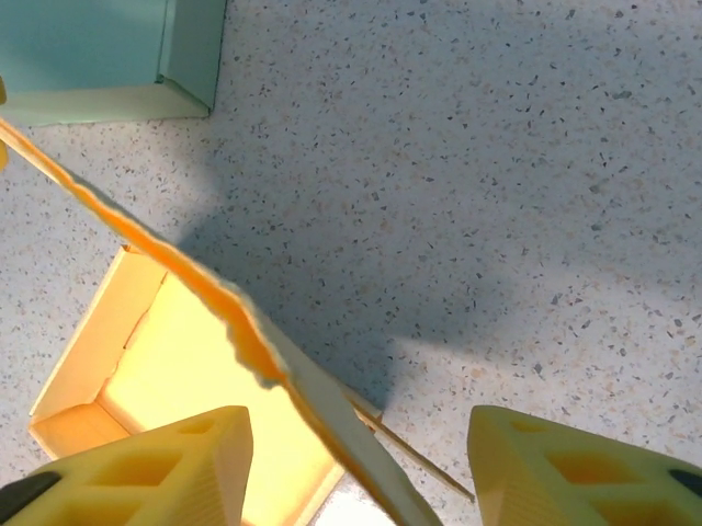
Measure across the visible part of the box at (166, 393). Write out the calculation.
Physical size ≈ 14.8 cm
Edges: (71, 341), (333, 485)
Apparent size = √((333 − 71)² + (485 − 341)²) = 299 px
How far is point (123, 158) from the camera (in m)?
0.268
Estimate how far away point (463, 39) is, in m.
0.214
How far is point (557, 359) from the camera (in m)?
0.189
